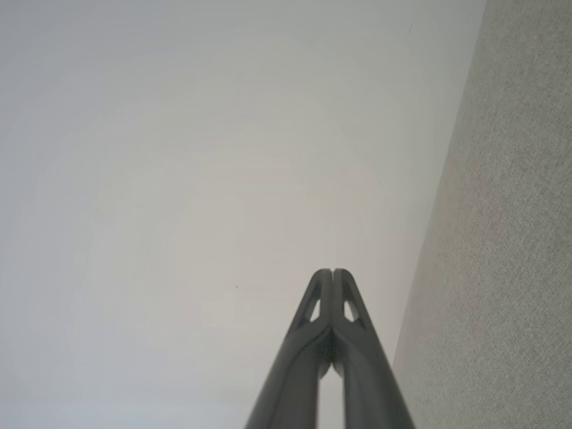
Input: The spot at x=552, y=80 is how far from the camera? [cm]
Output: 15.5
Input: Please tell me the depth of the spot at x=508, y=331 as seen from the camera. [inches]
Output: 7.3
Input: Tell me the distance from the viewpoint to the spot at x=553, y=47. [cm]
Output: 15.5
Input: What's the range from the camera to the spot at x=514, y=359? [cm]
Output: 17.9
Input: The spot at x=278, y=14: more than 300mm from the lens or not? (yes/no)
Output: yes
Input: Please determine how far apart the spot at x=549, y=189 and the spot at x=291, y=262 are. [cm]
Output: 49.2
